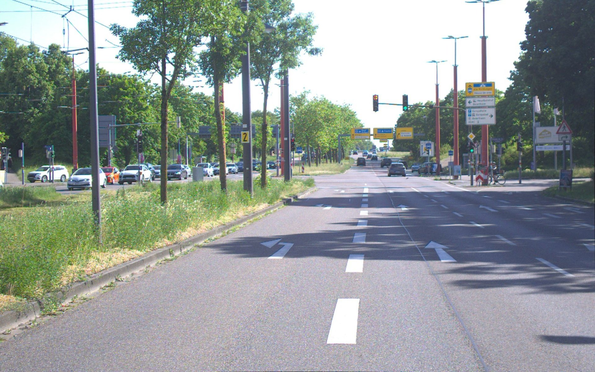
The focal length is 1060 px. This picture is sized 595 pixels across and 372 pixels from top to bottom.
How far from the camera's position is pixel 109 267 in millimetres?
13530

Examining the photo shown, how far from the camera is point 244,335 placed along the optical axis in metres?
9.54

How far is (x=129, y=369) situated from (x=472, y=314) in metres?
4.37

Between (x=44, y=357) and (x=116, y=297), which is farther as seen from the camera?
(x=116, y=297)

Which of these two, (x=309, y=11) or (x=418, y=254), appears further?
(x=309, y=11)

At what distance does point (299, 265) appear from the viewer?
1596cm

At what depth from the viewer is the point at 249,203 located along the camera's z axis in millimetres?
31051

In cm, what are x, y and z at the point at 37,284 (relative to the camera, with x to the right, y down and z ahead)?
(-259, 102, 1064)

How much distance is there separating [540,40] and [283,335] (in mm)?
45413

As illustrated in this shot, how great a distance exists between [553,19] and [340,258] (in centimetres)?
3817

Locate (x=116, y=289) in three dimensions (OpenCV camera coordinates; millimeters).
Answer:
(-2158, 1280, 12776)

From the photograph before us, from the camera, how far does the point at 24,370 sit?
783 centimetres

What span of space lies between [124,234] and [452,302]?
20.8 feet

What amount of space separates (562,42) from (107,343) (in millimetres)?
44850

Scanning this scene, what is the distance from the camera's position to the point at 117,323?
10.3m

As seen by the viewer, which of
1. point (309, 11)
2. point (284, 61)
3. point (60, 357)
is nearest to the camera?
point (60, 357)

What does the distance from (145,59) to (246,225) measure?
526 cm

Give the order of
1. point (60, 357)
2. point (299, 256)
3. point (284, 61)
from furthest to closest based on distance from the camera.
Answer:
point (284, 61) > point (299, 256) > point (60, 357)

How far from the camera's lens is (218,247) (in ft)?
62.4

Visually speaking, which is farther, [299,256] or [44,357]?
[299,256]

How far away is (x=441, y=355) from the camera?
335 inches

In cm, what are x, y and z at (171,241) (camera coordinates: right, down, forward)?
(-207, 99, 1767)

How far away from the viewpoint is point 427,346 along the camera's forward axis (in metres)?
9.17
